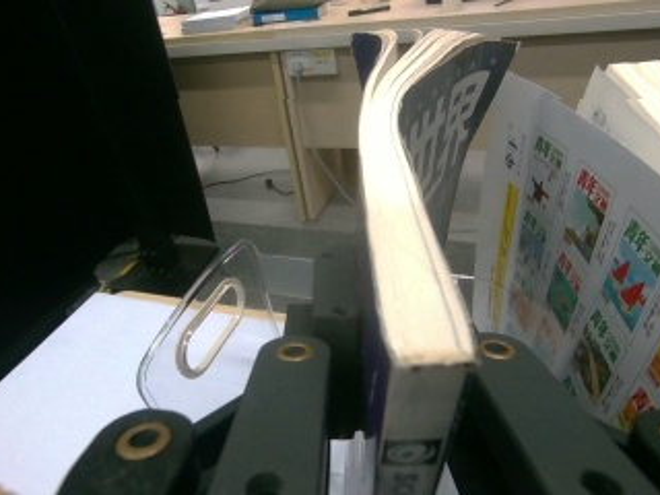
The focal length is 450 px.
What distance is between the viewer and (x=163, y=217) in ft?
5.035

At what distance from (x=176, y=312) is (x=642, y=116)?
0.255 metres

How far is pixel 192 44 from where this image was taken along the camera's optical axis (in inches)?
61.56

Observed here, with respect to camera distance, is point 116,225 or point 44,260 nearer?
point 44,260

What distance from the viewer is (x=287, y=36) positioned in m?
1.443

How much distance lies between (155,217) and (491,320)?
146.0 cm

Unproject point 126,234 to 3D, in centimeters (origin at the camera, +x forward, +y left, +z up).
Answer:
(169.6, 77.0, 5.1)

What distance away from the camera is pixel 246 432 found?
54 millimetres

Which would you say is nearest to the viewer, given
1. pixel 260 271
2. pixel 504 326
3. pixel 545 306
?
pixel 545 306

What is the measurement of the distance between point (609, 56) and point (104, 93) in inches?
55.50

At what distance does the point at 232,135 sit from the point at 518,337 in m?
1.676

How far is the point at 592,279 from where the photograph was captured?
0.512 feet

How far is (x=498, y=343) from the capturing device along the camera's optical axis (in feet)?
0.244

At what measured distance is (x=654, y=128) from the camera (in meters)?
0.144

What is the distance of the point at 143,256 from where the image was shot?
5.385 ft

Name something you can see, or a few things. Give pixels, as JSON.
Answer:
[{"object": "clear acrylic rack", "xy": [203, 318]}, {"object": "thick magazine", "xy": [409, 287]}]

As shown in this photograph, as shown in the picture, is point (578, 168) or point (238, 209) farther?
point (238, 209)

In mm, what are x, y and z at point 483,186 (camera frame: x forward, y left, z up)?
(244, -84, 33)
